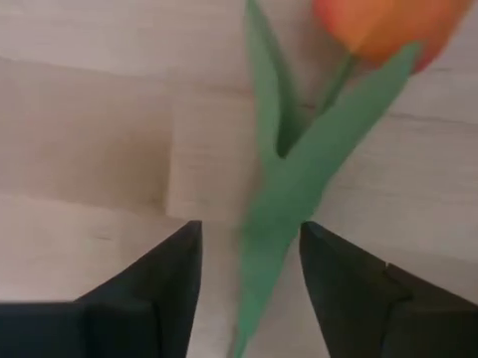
the orange tulip side relative to gripper (left/right)	right
